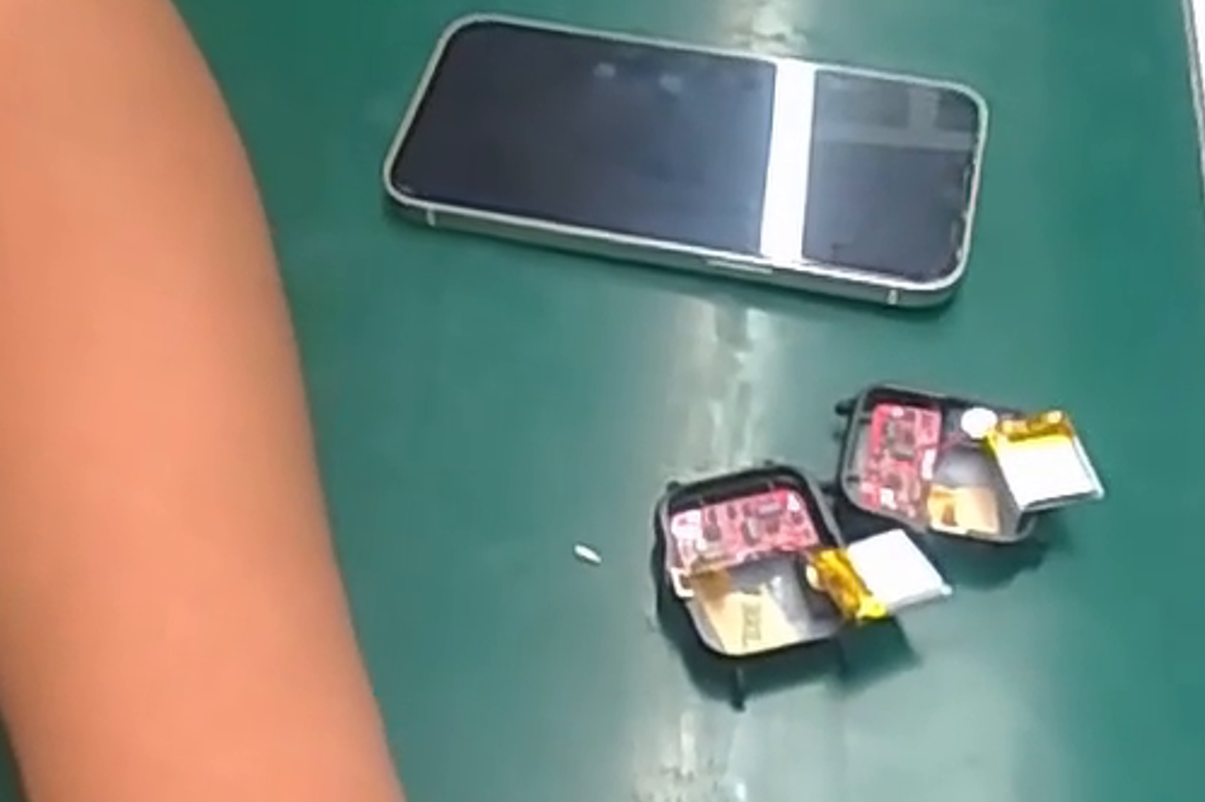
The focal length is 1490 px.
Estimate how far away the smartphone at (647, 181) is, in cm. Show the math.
Opposite edges: (407, 109), (978, 204)
Actual size across the view ≈ 14.8 cm
Apparent size = √((978 − 407)² + (204 − 109)²) = 579 px
Depth = focal length × actual size ÷ apparent size = 1490 × 14.8 ÷ 579 = 38.1 cm
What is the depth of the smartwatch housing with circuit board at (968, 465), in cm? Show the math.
Opposite edges: (837, 454), (1104, 491)
Actual size across the view ≈ 5.8 cm
Apparent size = √((1104 − 837)² + (491 − 454)²) = 270 px
Depth = focal length × actual size ÷ apparent size = 1490 × 5.8 ÷ 270 = 32.0 cm
